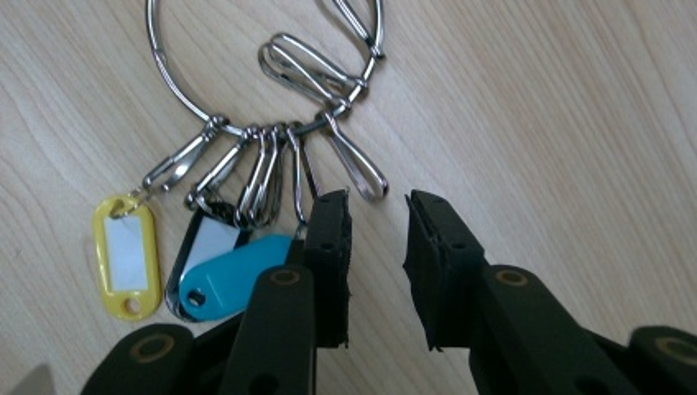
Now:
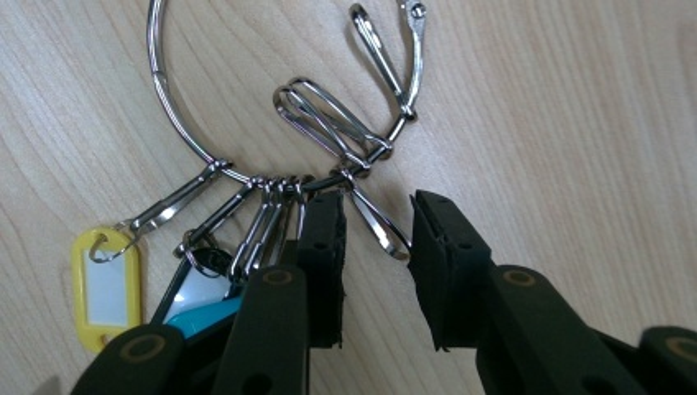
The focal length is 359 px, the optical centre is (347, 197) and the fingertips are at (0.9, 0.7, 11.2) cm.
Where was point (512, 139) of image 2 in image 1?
[475, 67]
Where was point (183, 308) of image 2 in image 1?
[197, 261]
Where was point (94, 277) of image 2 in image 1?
[114, 246]
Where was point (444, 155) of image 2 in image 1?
[417, 90]
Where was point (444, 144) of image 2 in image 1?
[415, 79]
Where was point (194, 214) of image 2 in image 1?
[199, 172]
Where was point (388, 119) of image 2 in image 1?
[361, 63]
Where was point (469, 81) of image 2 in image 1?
[427, 22]
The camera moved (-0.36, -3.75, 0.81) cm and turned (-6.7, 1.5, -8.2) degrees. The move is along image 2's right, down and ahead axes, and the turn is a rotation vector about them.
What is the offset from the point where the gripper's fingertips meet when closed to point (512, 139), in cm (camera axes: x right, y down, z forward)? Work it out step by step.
In image 1: (475, 67)
Lens distortion: small
With the camera's turn undone = (475, 67) rotated by (6.7, -1.5, 8.2) degrees = (491, 39)
Shift in y = 39 − 139 = -100 px
Pixels from centre = 39 − 197 = -158 px
Depth = (focal length × move down − pixels from centre × move ahead) ÷ shift = (359 × (-3.75) − (-158) × 0.81) ÷ (-100) = (-1346.25 − (-127.98)) ÷ (-100) = -1218.27 ÷ (-100) = 12.2 cm
Right of the camera = (x − centre x) × depth ÷ focal length = (512 − 347) × 12.2 ÷ 359 = 5.6 cm
Down from the camera = (y − centre y) × depth ÷ focal length = (139 − 197) × 12.2 ÷ 359 = -2.0 cm
Offset = (right, down, depth) − fingertips = (5.6, -2.0, 12.2) − (0.9, 0.7, 11.2) = (4.7, -2.7, 1.0) cm
Is that point where the fingertips would close? no
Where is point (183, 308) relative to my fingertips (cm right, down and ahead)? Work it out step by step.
In image 1: (197, 261)
Lens distortion: small
With the camera's turn undone = (197, 261) rotated by (6.7, -1.5, 8.2) degrees = (183, 196)
Shift in y = 196 − 308 = -112 px
Pixels from centre = 196 − 197 = -1 px
Depth = (focal length × move down − pixels from centre × move ahead) ÷ shift = (359 × (-3.75) − (-1) × 0.81) ÷ (-112) = (-1346.25 − (-0.81)) ÷ (-112) = -1345.44 ÷ (-112) = 12.0 cm
Right of the camera = (x − centre x) × depth ÷ focal length = (183 − 347) × 12.0 ÷ 359 = -5.5 cm
Down from the camera = (y − centre y) × depth ÷ focal length = (308 − 197) × 12.0 ÷ 359 = 3.7 cm
Offset = (right, down, depth) − fingertips = (-5.5, 3.7, 12.0) − (0.9, 0.7, 11.2) = (-6.4, 3.0, 0.8) cm
Is that point where the fingertips would close? no
